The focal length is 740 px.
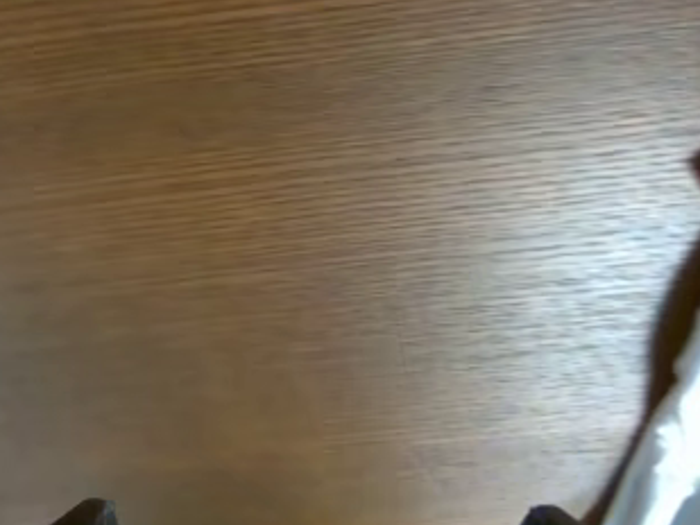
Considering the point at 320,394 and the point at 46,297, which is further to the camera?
the point at 320,394

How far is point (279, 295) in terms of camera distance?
0.23 metres

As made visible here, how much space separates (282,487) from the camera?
26.9cm

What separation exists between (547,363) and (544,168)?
71mm

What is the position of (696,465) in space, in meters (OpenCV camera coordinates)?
(0.119, 0.070, 0.255)

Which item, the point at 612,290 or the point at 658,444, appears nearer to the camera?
the point at 612,290

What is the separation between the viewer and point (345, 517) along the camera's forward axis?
28.0 centimetres

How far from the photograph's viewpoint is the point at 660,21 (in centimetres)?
19.1

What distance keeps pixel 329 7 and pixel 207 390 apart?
0.423 feet

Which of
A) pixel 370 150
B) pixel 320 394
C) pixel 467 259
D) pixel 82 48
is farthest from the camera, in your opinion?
pixel 320 394

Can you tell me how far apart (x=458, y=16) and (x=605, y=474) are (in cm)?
18.1

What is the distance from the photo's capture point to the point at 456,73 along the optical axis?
194 mm

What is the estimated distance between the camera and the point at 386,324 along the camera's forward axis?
23.4cm

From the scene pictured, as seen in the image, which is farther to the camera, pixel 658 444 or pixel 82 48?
pixel 658 444

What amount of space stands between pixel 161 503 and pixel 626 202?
19.2cm

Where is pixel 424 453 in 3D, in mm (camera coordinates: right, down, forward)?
(27, 69, 265)

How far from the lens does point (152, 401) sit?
244 mm

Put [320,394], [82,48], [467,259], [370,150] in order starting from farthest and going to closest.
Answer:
[320,394] → [467,259] → [370,150] → [82,48]

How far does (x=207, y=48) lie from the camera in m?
0.19

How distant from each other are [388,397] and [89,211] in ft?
0.38

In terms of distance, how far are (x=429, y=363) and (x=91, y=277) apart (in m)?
0.11

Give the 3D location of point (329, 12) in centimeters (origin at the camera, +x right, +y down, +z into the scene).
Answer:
(-0.5, -6.2, 18.4)

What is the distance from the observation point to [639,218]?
0.22 meters
